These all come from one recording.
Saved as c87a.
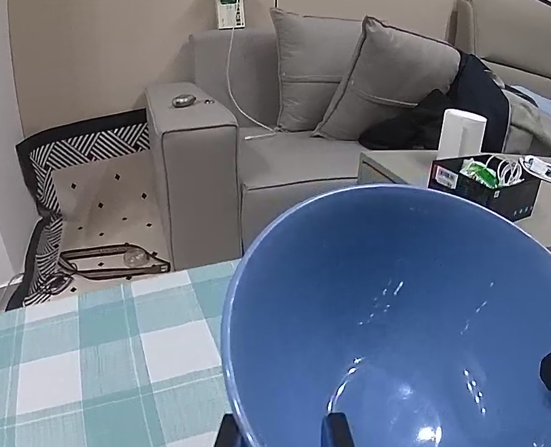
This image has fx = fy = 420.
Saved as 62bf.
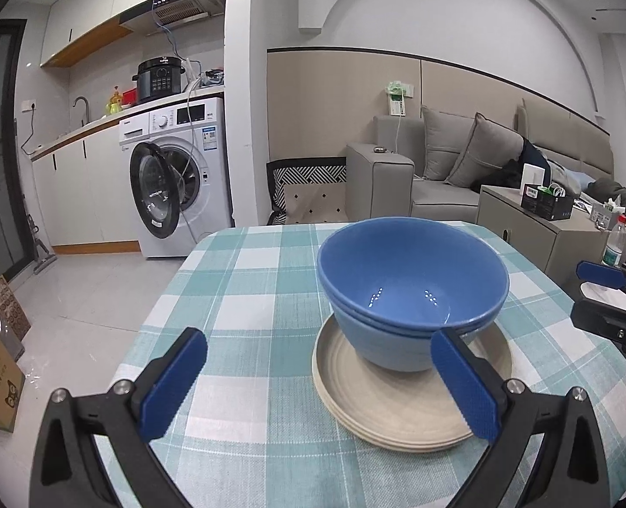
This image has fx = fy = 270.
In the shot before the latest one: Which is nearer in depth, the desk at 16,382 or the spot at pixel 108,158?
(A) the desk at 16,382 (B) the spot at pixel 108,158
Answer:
(A) the desk at 16,382
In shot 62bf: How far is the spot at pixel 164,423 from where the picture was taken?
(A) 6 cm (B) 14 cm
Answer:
(A) 6 cm
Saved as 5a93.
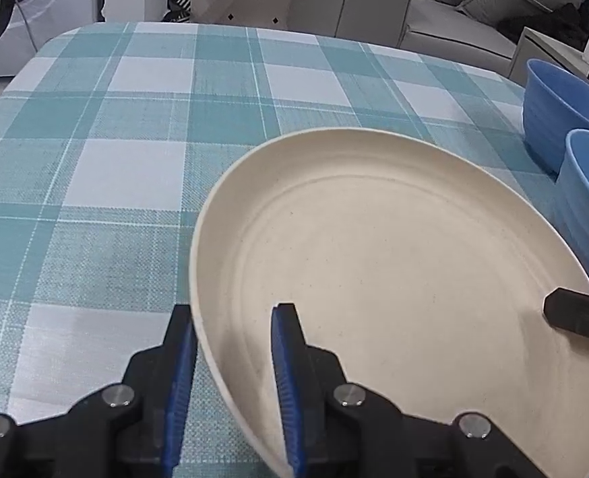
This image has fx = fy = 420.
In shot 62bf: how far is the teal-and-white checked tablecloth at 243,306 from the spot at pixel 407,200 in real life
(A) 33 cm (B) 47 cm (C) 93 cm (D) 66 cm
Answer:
(C) 93 cm
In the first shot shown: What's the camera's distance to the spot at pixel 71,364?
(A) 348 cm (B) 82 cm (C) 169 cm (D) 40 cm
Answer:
(D) 40 cm
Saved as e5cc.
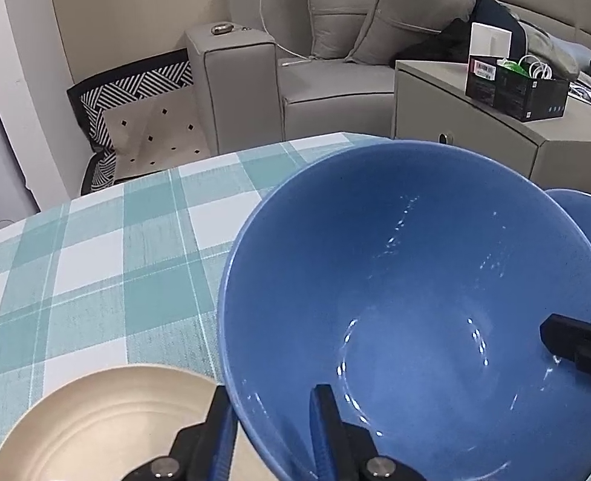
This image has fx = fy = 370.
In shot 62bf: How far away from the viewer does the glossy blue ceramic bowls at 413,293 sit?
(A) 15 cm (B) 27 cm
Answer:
(B) 27 cm
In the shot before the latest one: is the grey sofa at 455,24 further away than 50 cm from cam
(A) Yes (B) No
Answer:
(A) Yes
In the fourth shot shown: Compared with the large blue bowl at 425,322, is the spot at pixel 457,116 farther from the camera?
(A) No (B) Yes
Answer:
(B) Yes
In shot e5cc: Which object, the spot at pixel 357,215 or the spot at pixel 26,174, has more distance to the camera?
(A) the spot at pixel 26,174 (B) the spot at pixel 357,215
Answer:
(A) the spot at pixel 26,174
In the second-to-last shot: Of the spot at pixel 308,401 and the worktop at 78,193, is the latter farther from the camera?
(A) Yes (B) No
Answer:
(A) Yes
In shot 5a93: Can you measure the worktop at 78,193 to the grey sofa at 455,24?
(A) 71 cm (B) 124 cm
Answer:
(B) 124 cm
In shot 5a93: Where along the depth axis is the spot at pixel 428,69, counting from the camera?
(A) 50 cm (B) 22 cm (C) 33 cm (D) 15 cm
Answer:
(A) 50 cm
